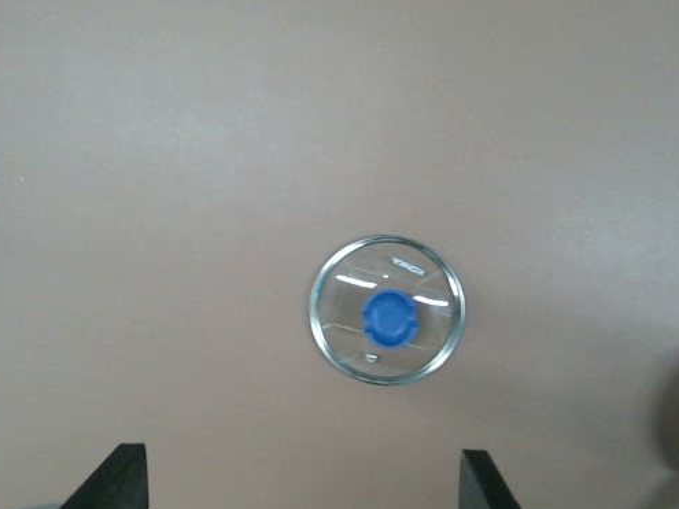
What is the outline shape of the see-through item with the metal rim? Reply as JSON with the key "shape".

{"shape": "round"}

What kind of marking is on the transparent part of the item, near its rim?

Small white lettering

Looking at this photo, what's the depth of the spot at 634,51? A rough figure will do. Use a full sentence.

The camera depth at the spot at 634,51 is 581 mm.

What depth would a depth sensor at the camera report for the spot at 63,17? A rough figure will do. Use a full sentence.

From the lens, the spot at 63,17 is about 590 mm away.

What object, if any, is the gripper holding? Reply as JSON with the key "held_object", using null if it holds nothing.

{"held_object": null}

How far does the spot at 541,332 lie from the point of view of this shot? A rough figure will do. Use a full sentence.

In this image, the depth of the spot at 541,332 is roughly 605 mm.

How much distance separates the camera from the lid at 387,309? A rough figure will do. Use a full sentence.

From the viewpoint of this photo, the lid at 387,309 is 549 mm away.

